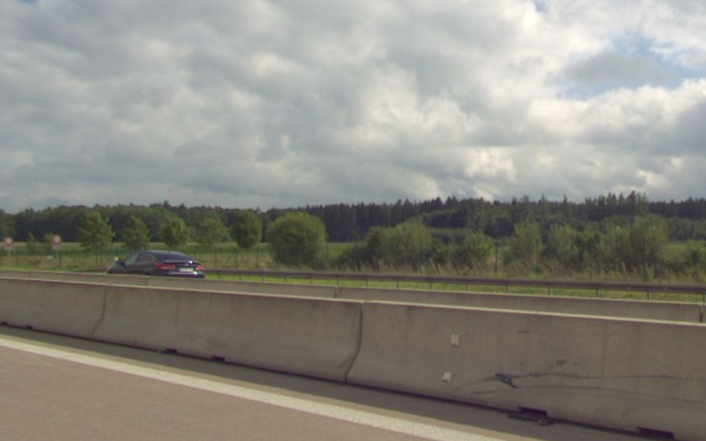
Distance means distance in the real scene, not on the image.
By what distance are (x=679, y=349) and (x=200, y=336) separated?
6.64 metres

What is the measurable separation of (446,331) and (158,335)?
17.4 ft

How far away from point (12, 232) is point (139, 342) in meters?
74.3

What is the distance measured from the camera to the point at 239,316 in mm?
10328

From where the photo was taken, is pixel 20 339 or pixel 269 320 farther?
pixel 20 339

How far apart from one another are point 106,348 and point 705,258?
67087 millimetres

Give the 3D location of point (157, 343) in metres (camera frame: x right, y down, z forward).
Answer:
(-2.52, 1.58, 11.61)

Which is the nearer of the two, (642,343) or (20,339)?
(642,343)

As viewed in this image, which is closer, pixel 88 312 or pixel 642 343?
pixel 642 343

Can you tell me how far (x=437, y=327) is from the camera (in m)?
7.76

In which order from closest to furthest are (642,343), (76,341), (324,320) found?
(642,343) → (324,320) → (76,341)

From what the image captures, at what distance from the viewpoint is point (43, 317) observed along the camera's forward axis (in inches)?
584

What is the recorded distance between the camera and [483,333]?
7286 millimetres

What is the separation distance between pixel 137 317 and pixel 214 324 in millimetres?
2035

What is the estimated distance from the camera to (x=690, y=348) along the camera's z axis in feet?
18.8

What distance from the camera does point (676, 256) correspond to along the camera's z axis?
75.9 meters

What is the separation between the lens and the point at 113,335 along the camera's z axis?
1257 centimetres

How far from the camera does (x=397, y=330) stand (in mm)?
8135

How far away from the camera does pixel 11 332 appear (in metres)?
15.3

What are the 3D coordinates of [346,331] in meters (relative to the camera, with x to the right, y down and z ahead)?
(-0.04, 1.12, 8.79)

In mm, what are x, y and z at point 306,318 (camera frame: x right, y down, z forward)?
(-476, 1041, 9317)

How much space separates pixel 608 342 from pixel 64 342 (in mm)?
9230

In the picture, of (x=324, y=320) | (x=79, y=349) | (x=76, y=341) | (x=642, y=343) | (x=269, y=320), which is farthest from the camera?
(x=76, y=341)
